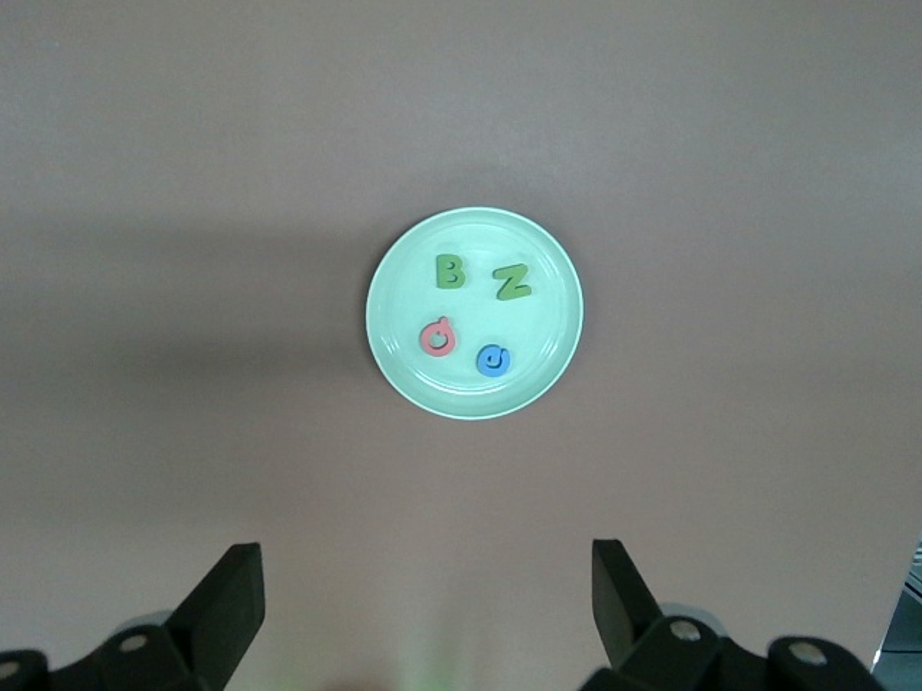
### the pale mint green plate, width
Report lengths in cm.
19.8 centimetres

